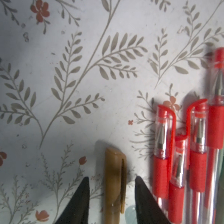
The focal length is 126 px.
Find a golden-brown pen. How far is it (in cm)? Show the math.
Position in the image: (114, 194)
Edges: (104, 185), (126, 185)
Size in the image = 126 - 104 = 22 px
Real size ~ 1.7 cm
Distance = focal length * real size / size in the image = 126 * 1.7 / 22 = 9.7 cm
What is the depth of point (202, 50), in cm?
9.1
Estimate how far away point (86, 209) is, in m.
0.084
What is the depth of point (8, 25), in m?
0.087
